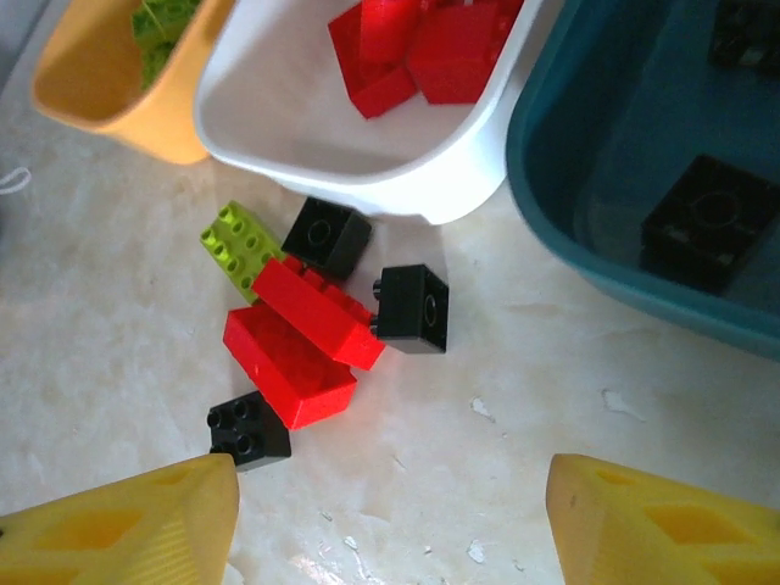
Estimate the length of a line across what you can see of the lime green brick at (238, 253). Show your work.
Actual size ≈ 3.1 cm
Edges: (223, 270), (265, 227)
Apparent size = √((265 − 223)² + (270 − 227)²) = 60 px
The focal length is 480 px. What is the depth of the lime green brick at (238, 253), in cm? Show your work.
Depth = focal length × actual size ÷ apparent size = 480 × 3.1 ÷ 60 = 24.8 cm
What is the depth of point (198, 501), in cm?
7.6
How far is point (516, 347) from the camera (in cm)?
19.9
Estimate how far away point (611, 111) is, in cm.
20.0
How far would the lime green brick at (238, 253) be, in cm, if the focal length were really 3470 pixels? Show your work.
Depth = focal length × actual size ÷ apparent size = 3470 × 3.1 ÷ 60 = 179.3 cm
